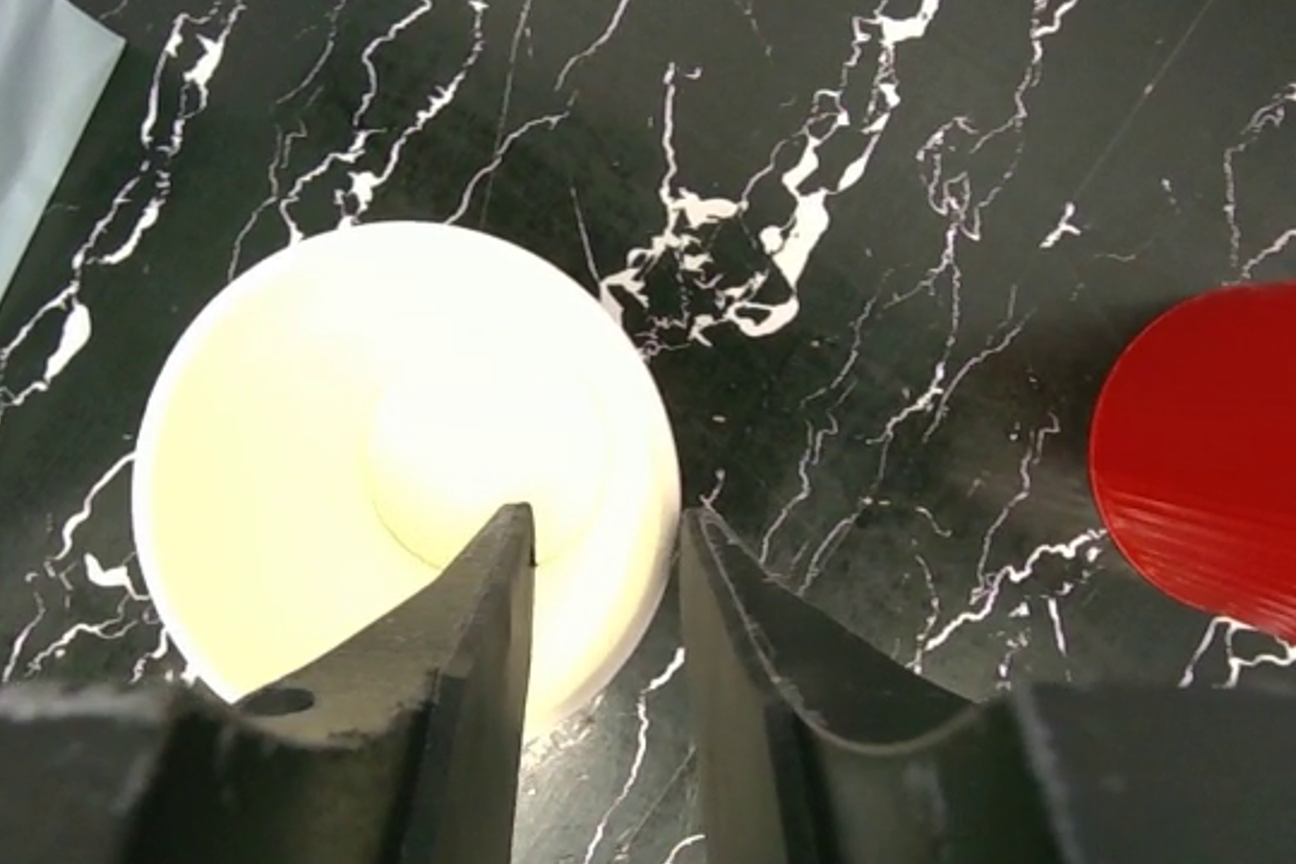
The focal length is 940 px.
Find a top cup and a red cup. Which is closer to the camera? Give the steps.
Top cup: pixel (356, 442), depth ~ 18.2 cm
Red cup: pixel (1256, 466), depth ~ 22.0 cm
Depths: 18.2 < 22.0
Closer: top cup
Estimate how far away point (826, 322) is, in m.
0.30
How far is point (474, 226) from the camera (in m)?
0.30
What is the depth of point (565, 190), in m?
0.30
